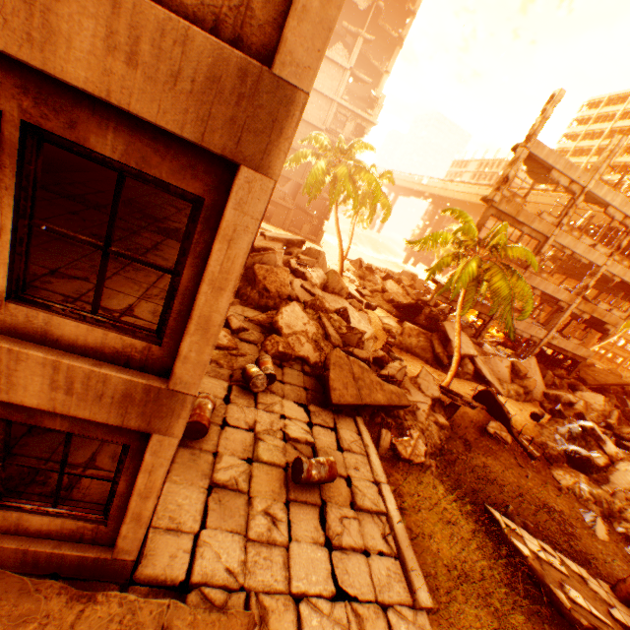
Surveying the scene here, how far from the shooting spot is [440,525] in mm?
8055

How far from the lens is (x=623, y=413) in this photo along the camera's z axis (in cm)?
2080

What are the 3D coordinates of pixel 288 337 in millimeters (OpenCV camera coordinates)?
(-1013, 860, 12227)

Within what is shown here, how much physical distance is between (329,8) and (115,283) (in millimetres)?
4376

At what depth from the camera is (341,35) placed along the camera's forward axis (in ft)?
110

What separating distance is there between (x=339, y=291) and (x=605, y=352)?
6505 centimetres

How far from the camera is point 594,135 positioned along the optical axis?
60.2m

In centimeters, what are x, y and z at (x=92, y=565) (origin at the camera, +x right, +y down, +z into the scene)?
(-311, 350, 440)

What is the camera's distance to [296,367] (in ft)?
38.2

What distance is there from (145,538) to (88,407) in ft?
10.5

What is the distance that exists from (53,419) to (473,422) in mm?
16209

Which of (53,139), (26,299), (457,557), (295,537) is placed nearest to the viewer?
(53,139)

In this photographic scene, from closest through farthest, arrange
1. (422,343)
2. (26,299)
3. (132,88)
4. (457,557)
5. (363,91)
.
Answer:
(132,88), (26,299), (457,557), (422,343), (363,91)

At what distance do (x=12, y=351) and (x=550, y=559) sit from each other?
42.8 ft

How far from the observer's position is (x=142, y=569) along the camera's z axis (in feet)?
15.4

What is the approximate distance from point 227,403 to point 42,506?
4522mm

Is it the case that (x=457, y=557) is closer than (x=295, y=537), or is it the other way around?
(x=295, y=537)

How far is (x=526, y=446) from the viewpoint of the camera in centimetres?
1454

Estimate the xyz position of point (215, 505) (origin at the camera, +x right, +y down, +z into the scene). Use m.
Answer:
(-1.89, 3.61, 5.97)

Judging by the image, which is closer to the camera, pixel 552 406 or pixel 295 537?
pixel 295 537

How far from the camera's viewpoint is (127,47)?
2141mm

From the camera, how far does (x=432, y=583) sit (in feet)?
21.8

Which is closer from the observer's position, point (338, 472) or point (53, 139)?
point (53, 139)
